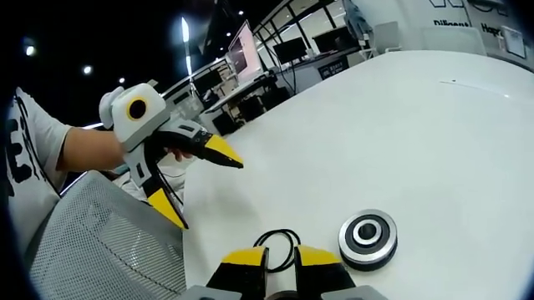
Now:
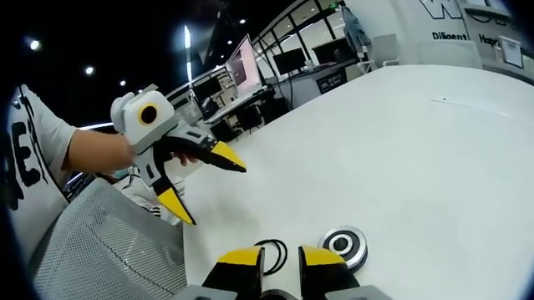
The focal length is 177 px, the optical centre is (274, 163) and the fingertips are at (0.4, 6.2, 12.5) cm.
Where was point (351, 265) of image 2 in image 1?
[379, 258]
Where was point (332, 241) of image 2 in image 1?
[356, 227]
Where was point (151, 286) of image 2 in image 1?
[151, 284]
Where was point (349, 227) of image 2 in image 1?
[376, 211]
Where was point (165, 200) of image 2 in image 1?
[156, 202]
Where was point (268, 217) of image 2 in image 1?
[269, 208]
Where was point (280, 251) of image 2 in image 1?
[292, 242]
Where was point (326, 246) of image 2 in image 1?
[349, 233]
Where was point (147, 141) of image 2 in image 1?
[137, 137]
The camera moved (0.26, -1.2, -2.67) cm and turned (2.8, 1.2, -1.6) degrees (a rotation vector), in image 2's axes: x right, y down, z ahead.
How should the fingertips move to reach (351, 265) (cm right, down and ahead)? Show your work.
Same point in image 1: (379, 258)
Lens distortion: too large to triangulate
Estimated depth: about 11.1 cm
Right of the camera: about 6.0 cm
Down from the camera: about 7.9 cm
Offset = (right, down, depth) - fingertips = (6.0, 7.9, 11.1) - (0.4, 6.2, 12.5) = (5.6, 1.7, -1.4) cm
Between the fingers? no
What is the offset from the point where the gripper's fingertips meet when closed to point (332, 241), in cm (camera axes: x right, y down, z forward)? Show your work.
Same point in image 1: (356, 227)
Lens distortion: too large to triangulate
Estimated depth: about 13.4 cm
Right of the camera: about 4.9 cm
Down from the camera: about 6.6 cm
Offset = (right, down, depth) - fingertips = (4.9, 6.6, 13.4) - (0.4, 6.2, 12.5) = (4.5, 0.4, 0.9) cm
Between the fingers? maybe
